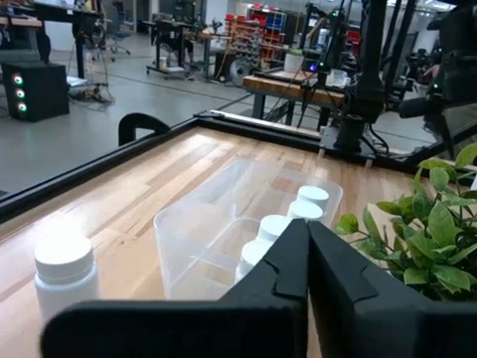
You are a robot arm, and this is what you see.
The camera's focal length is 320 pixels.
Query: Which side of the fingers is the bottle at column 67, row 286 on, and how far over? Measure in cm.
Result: left: 16.2
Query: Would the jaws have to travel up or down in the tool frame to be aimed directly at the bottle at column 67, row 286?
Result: down
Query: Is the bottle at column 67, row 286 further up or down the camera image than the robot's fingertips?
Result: down
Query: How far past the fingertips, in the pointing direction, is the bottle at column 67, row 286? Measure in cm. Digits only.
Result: 9.1
